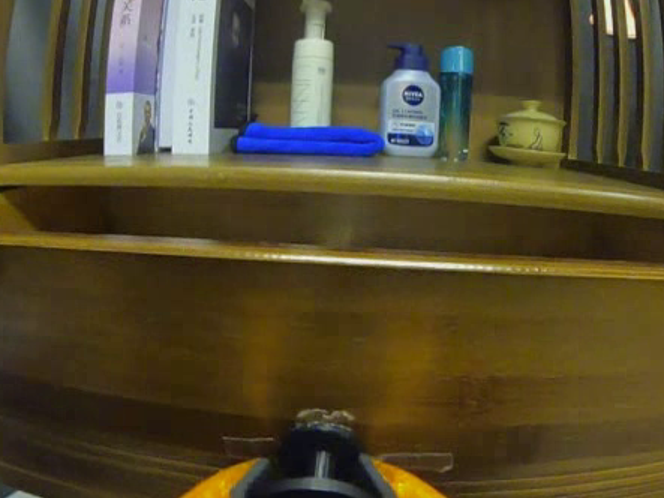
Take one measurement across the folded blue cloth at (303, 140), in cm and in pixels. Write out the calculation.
Real size ≈ 13.8 cm
Edge pixels: (236, 139), (384, 143)
Size in the image = √((384 - 236)² + (143 - 139)²) = 148 px
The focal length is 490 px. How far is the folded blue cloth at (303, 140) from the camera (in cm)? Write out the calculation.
Distance from the camera = focal length × real size / size in the image = 490 × 13.8 / 148 = 45.7 cm
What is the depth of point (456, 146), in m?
0.496
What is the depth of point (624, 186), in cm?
30.0
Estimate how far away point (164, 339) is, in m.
0.142
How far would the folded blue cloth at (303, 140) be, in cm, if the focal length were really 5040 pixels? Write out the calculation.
Distance from the camera = focal length × real size / size in the image = 5040 × 13.8 / 148 = 469.9 cm
